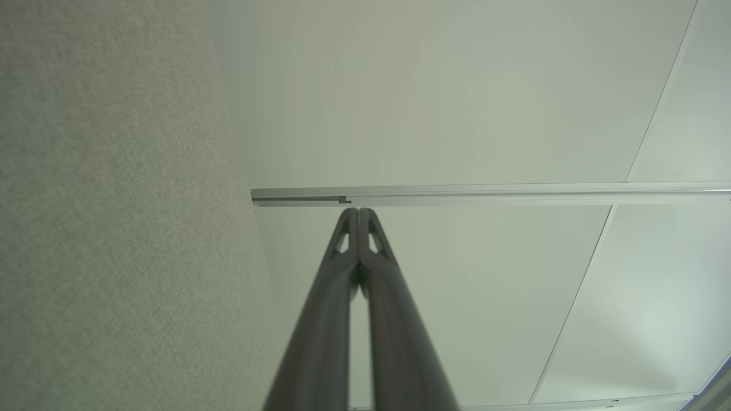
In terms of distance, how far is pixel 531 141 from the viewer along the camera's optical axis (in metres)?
0.584

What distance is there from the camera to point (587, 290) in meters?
0.764

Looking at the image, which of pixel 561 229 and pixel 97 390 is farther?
pixel 561 229

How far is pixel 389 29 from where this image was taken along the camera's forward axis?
496mm

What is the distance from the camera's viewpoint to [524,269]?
739 millimetres

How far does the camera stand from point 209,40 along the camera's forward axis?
29.8 cm

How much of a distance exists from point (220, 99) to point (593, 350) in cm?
119.2

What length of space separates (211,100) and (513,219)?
695mm

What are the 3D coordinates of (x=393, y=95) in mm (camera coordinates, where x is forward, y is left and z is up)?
(547, -58, 200)

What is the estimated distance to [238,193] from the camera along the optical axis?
346mm

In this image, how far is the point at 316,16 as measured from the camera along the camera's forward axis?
495 millimetres

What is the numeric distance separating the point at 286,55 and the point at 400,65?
0.216 m

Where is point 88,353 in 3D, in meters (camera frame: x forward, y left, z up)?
(0.148, 0.156, -0.089)

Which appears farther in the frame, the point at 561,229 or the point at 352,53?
the point at 561,229

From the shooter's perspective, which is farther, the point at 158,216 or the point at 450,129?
the point at 450,129

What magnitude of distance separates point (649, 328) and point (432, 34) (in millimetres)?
1043

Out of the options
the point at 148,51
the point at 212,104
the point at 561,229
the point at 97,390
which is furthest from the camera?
the point at 561,229

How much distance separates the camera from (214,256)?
0.929 feet

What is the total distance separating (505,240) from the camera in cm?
70.6

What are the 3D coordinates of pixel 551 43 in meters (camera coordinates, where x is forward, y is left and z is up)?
(0.502, -0.347, 0.285)

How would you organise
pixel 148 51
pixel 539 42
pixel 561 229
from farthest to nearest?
pixel 561 229, pixel 539 42, pixel 148 51

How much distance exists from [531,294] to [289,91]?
32.35 inches

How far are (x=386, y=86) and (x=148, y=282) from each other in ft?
1.586
